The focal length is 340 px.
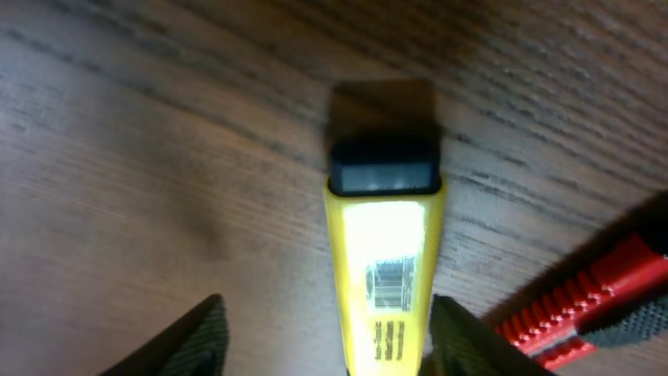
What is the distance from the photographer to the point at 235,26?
0.06m

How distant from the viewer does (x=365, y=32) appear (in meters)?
0.06

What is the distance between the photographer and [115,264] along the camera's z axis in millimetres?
109

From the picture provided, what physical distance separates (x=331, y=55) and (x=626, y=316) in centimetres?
9.7

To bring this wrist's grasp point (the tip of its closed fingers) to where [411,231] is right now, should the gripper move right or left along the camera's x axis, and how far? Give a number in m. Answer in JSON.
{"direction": "right", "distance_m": 0.017}

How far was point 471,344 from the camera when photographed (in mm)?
69

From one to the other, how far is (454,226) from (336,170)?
41 mm

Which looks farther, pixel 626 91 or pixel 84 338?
pixel 84 338

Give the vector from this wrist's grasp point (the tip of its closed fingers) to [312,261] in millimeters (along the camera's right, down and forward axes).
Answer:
(-5, -12, 7)

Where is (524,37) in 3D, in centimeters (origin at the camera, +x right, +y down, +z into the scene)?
(3.5, -2.7, 6.1)

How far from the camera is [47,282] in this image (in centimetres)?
11.8

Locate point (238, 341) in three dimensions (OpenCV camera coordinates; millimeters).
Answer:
(-36, 61, 133)

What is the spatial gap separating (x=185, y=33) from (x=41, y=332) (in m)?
0.15

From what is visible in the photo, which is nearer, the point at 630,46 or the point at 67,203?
the point at 630,46

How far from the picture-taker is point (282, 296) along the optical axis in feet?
0.37

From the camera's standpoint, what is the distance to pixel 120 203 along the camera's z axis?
0.09m

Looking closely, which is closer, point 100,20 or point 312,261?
point 100,20

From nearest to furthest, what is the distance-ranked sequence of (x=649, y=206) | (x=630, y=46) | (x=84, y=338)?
(x=630, y=46) → (x=649, y=206) → (x=84, y=338)

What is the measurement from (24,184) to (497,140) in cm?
12.1

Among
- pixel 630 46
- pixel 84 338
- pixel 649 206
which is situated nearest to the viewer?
pixel 630 46

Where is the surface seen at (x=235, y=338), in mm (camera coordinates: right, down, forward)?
(-38, 60, 133)

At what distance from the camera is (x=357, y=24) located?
62mm

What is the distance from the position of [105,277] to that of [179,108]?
0.247ft

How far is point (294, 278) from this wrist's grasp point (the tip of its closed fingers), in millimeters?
18

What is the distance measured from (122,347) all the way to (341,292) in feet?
0.38

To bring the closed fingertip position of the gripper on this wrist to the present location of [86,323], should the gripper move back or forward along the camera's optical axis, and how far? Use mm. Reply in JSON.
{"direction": "forward", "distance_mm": 38}

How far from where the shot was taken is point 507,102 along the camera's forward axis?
6.9 cm
